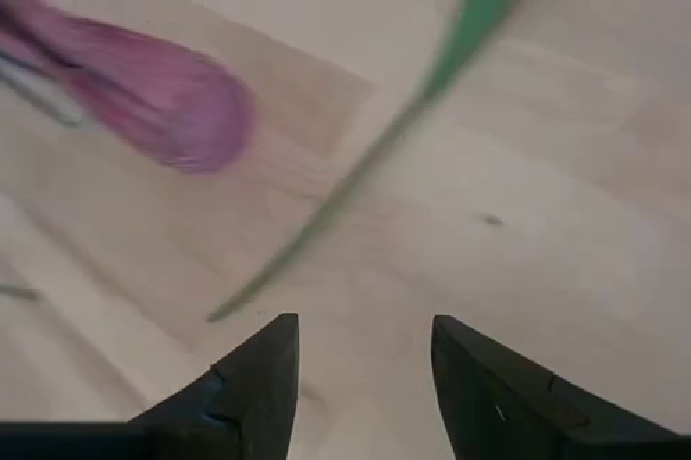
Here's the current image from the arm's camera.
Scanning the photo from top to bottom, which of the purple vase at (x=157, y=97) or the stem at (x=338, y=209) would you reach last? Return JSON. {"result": "the stem"}
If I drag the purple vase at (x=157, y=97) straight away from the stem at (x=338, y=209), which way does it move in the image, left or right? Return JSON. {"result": "left"}
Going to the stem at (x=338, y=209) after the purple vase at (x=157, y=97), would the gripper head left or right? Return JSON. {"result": "right"}
